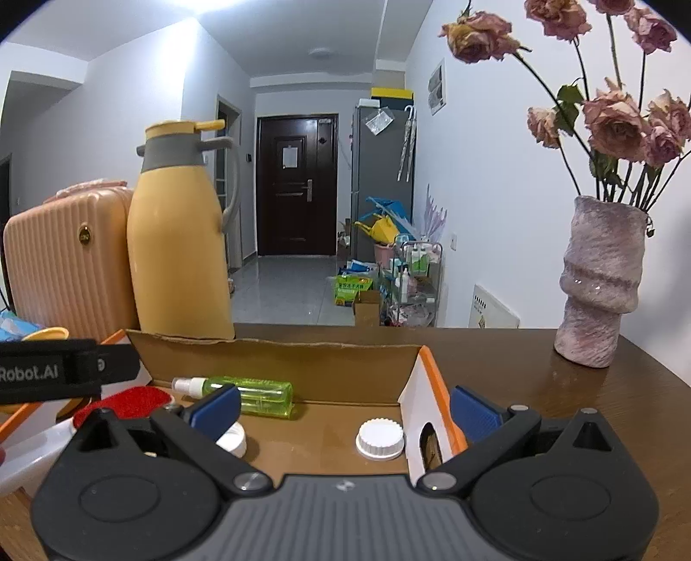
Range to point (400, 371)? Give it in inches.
11.9
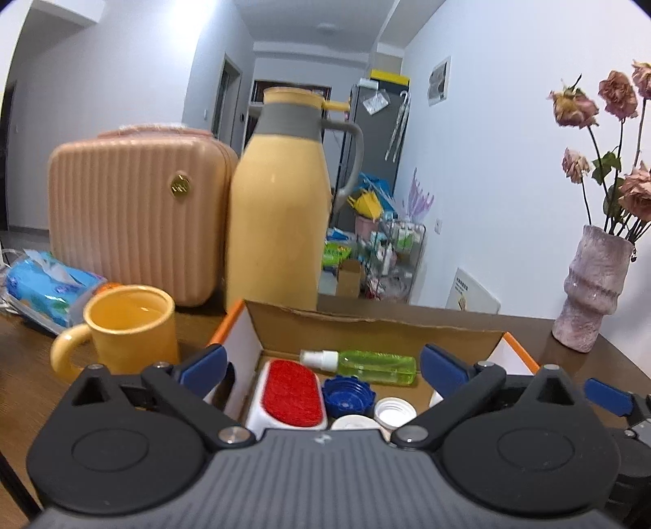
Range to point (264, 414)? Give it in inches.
7.3
